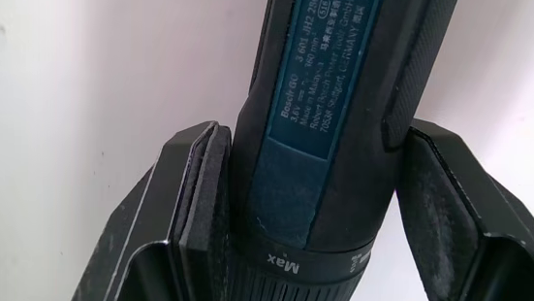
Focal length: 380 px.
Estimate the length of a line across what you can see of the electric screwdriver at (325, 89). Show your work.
Physical span ~ 3.3 cm
Edge pixels: (255, 66), (411, 119)
Span in pixels = sqrt((411 - 255)**2 + (119 - 66)**2) = 165 px
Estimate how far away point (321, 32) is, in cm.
6.7
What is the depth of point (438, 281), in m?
0.070
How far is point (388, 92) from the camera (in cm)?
6.9
